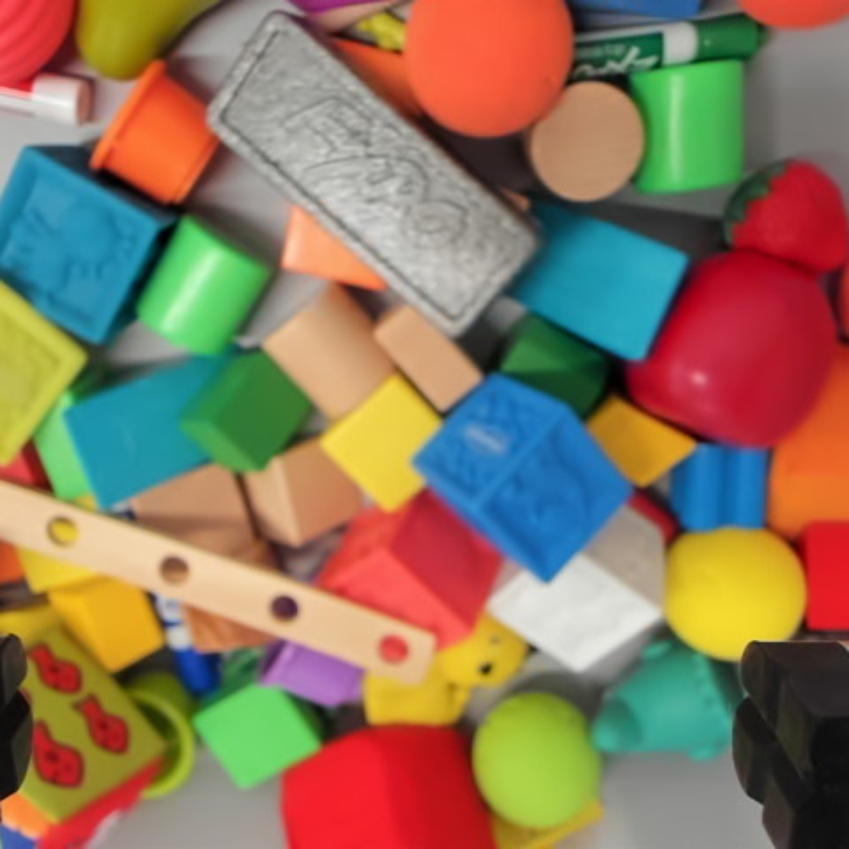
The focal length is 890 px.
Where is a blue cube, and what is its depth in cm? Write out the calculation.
Location: (510, 460)
Edge pixels: (458, 409), (593, 534)
Size in pixels = sqrt((593 - 458)**2 + (534 - 409)**2) = 184 px
Physical size ~ 7.4 cm
Distance = focal length * physical size / size in pixels = 890 * 7.4 / 184 = 35.8 cm
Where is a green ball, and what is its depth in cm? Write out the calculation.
Location: (538, 768)
Edge pixels: (477, 784), (587, 739)
Size in pixels = sqrt((587 - 477)**2 + (784 - 739)**2) = 119 px
Physical size ~ 5.6 cm
Distance = focal length * physical size / size in pixels = 890 * 5.6 / 119 = 41.9 cm
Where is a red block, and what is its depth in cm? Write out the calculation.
Location: (393, 786)
Edge pixels: (283, 787), (474, 787)
Size in pixels = 474 - 283 = 191 px
Physical size ~ 9.3 cm
Distance = focal length * physical size / size in pixels = 890 * 9.3 / 191 = 43.3 cm
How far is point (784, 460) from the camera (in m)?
0.380
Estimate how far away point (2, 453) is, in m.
0.357
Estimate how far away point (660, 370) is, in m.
0.350
